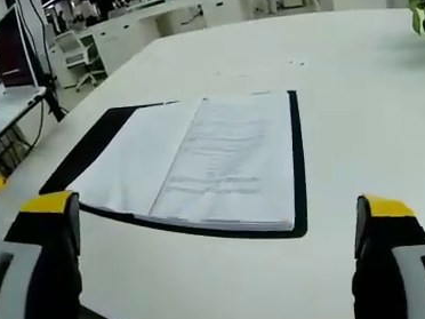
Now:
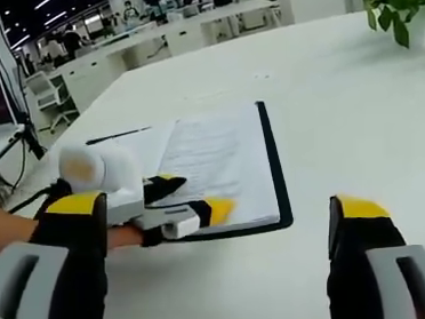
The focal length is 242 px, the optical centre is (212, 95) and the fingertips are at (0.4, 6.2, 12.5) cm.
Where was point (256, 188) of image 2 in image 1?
[275, 188]
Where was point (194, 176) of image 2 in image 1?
[214, 164]
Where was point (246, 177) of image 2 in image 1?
[267, 174]
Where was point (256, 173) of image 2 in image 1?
[278, 170]
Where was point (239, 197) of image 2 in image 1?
[257, 195]
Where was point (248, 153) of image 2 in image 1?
[273, 147]
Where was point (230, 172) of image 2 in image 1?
[252, 165]
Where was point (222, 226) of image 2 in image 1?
[234, 225]
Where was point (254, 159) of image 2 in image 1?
[278, 154]
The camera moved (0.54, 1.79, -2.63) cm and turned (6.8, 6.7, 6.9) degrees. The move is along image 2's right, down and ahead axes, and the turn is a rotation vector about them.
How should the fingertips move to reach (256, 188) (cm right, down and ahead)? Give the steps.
Same point in image 1: (275, 188)
Lens distortion: large, but it mostly cancels out here
Without the rotation = (275, 188) rotated by (-6.8, -6.7, -6.9) degrees = (261, 213)
Disparity in y = 213 - 188 = 25 px
Pixels from centre = 213 - 95 = 118 px
Depth = (focal length * move down - pixels from centre * move ahead) / disparity = (242 * 1.79 - 118 * (-2.63)) / 25 = (433.18 - (-310.34)) / 25 = 743.52 / 25 = 29.7 cm
Right of the camera: about 5.7 cm
Down from the camera: about 12.1 cm
Offset = (right, down, depth) - fingertips = (5.7, 12.1, 29.7) - (0.4, 6.2, 12.5) = (5.3, 5.9, 17.2) cm
Between the fingers? no
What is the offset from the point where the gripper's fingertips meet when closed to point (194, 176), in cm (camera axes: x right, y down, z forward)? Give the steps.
Same point in image 1: (214, 164)
Lens distortion: too large to triangulate
Depth: about 35.5 cm
Right of the camera: about -2.8 cm
Down from the camera: about 12.4 cm
Offset = (right, down, depth) - fingertips = (-2.8, 12.4, 35.5) - (0.4, 6.2, 12.5) = (-3.2, 6.2, 23.0) cm
Between the fingers? no
